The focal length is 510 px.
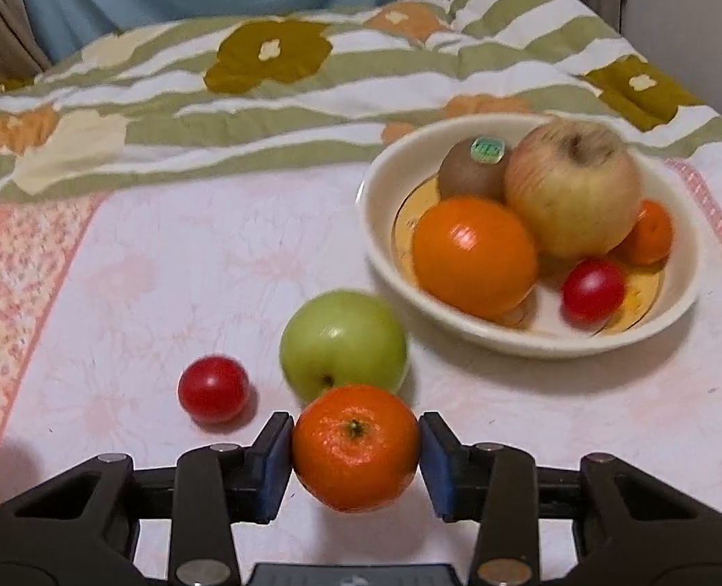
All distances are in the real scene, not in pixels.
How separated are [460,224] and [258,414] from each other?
5.00 inches

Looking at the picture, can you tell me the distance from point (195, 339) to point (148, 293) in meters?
0.053

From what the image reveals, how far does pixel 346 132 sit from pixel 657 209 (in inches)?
21.29

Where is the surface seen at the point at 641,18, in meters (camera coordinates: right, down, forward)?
(0.770, -0.755, 1.102)

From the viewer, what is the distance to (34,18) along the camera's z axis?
3.993 ft

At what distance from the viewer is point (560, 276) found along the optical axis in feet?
0.870

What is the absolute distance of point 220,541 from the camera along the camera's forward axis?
0.065 m

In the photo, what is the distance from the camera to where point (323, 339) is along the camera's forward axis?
20.3cm

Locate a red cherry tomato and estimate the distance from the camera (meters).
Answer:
[213, 389], 0.217 meters

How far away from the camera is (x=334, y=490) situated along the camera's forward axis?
119 mm

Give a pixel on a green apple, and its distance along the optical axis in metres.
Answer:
[343, 341], 0.201 metres

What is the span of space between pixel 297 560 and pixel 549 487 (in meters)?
0.131

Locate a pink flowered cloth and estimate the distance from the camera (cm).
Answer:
[551, 409], 22.0 cm

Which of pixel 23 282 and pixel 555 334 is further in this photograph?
pixel 23 282

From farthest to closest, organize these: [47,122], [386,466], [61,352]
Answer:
1. [47,122]
2. [61,352]
3. [386,466]

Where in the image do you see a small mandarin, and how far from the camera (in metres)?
[355,444], 0.121 metres

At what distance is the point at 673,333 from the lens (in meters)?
0.240

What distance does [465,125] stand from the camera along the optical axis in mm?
330

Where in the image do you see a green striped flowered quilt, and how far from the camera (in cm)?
(276, 80), 84.2 cm

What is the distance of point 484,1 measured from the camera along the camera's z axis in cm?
101.4

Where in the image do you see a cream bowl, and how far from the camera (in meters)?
(681, 300), 0.211 meters

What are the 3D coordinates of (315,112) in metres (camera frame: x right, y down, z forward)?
(-0.071, -0.284, 0.772)

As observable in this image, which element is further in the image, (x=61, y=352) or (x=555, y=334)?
(x=61, y=352)
